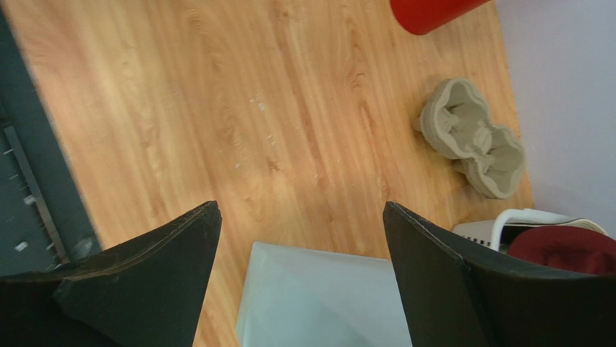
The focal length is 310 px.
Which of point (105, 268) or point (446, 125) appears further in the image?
point (446, 125)

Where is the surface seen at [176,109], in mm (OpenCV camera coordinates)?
(-144, -70, 351)

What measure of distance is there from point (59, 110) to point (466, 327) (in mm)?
379

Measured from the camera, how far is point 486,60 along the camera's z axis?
21.95 inches

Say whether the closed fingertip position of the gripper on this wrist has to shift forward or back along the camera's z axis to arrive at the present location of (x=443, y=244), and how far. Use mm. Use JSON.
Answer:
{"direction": "back", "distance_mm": 59}

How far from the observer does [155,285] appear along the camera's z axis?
0.084m

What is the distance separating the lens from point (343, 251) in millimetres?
441

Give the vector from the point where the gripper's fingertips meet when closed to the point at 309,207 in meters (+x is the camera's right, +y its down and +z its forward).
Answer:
(0.008, 0.030, 0.269)

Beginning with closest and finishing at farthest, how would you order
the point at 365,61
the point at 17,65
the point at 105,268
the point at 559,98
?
1. the point at 105,268
2. the point at 17,65
3. the point at 365,61
4. the point at 559,98

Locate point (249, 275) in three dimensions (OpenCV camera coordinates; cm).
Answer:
(-6.7, 12.7, 38.0)

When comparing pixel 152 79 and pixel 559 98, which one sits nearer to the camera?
pixel 152 79

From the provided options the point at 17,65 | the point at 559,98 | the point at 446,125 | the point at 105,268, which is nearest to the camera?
the point at 105,268

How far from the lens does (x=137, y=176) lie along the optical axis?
336 millimetres

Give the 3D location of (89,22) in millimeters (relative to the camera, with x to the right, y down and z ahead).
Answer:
(-220, -152, 316)

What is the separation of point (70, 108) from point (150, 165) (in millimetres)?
93

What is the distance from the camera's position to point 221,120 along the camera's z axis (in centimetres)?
37.1

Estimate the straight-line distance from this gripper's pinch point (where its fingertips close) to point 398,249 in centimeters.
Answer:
4.7

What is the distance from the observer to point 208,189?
0.366 meters

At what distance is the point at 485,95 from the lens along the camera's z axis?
55.8cm

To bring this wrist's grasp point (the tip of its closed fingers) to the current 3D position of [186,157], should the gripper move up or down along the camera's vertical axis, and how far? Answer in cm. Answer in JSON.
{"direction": "up", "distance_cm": 3.3}

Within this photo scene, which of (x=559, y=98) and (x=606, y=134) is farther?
(x=559, y=98)

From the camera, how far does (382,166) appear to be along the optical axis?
46.7cm

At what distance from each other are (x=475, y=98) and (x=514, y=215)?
0.579ft

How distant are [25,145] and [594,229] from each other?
0.740 metres

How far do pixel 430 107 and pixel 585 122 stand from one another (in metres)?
0.295

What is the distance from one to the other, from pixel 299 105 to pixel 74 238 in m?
0.296

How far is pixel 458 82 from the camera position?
0.443 meters
